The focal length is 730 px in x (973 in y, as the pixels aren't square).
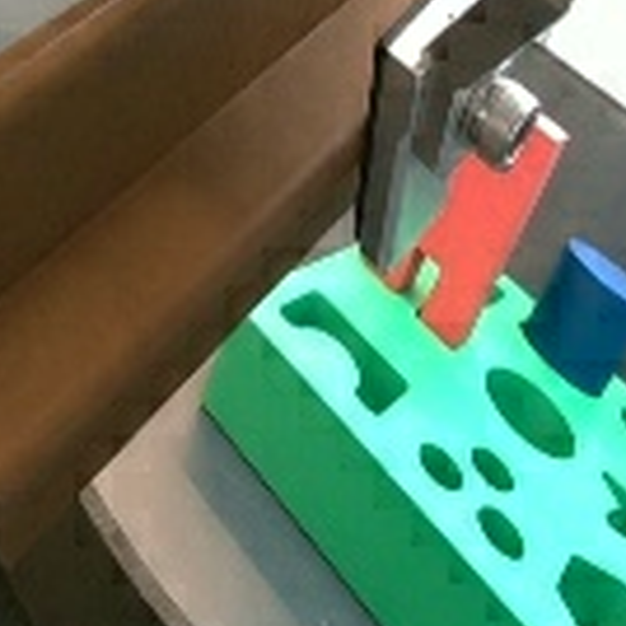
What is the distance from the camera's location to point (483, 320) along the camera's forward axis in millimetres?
448

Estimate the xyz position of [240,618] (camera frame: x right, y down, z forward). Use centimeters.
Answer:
(-2.9, 9.1, 29.5)

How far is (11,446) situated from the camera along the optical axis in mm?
94

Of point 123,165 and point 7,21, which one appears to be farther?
point 7,21

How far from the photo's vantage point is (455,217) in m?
0.391

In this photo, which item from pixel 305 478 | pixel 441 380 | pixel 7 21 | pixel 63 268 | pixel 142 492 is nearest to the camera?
pixel 63 268

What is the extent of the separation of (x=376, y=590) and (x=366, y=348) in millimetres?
91

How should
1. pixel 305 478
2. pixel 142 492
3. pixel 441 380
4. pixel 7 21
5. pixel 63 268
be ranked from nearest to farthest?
pixel 63 268
pixel 142 492
pixel 305 478
pixel 441 380
pixel 7 21

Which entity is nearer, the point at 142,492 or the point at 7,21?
the point at 142,492

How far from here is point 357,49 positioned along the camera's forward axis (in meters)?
0.136

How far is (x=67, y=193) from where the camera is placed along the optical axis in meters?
0.108

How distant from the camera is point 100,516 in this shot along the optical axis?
21.7 cm

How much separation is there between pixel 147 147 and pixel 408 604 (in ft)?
0.782

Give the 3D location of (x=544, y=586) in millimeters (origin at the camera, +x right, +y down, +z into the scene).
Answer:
(93, 83, 310)

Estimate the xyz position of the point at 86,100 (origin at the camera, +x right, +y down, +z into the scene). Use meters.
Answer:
(-0.035, -0.024, 0.107)

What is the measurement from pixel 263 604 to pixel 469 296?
0.546 feet

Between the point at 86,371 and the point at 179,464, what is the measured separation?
238 mm

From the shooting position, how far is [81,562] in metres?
0.221

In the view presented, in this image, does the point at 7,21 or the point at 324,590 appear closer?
the point at 324,590

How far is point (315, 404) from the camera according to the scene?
32.6 centimetres

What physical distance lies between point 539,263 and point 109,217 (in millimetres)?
502

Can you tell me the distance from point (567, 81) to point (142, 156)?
1.655 feet

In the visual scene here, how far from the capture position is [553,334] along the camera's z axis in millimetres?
442
